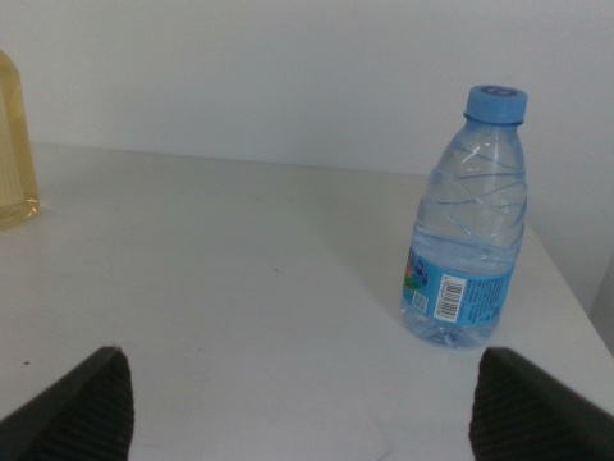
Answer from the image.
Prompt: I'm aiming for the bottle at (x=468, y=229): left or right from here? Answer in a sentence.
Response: With the gripper as reference, the bottle at (x=468, y=229) sits to the right.

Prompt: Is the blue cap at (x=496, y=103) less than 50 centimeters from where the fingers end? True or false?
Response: True

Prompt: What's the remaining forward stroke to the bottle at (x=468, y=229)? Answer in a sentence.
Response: Moving straight along its axis, the tool tip reaches the level of the bottle at (x=468, y=229) after 0.227 meters.

